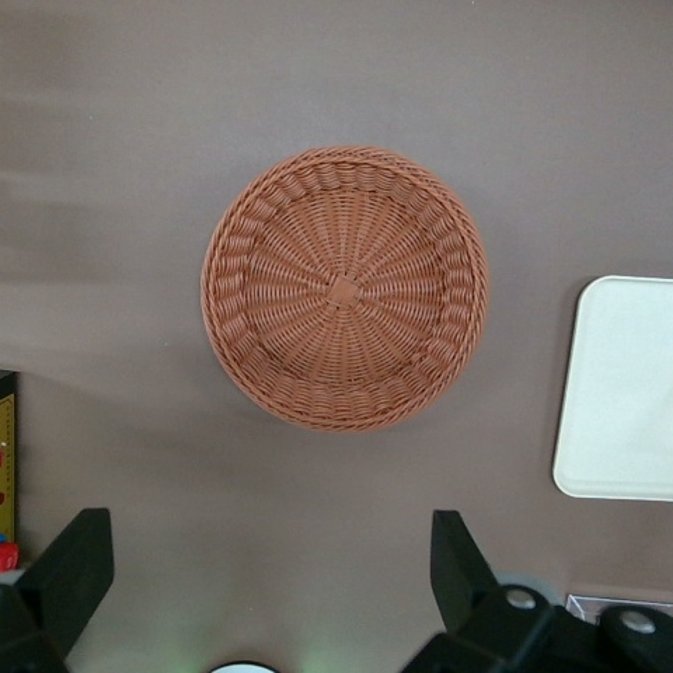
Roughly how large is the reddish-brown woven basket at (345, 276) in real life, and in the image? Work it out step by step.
Real size: about 29.0 cm
Edges: (202, 288), (487, 288)
Size in pixels = 487 - 202 = 285 px
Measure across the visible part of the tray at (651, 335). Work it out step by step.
Real size: about 26.7 cm
Edges: (656, 499), (667, 279)
Size in pixels = sqrt((667 - 656)^2 + (499 - 279)^2) = 220 px
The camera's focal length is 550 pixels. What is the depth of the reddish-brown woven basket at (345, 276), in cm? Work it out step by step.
Distance = focal length * real size / size in pixels = 550 * 29.0 / 285 = 56.0 cm
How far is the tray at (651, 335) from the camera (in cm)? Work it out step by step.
Distance = focal length * real size / size in pixels = 550 * 26.7 / 220 = 66.8 cm
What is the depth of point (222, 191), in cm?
58.7
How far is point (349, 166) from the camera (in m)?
0.539
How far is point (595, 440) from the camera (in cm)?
64.4
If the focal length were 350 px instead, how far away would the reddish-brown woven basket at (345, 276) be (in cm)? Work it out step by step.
Distance = focal length * real size / size in pixels = 350 * 29.0 / 285 = 35.6 cm
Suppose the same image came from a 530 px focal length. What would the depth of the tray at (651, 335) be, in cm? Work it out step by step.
Distance = focal length * real size / size in pixels = 530 * 26.7 / 220 = 64.3 cm
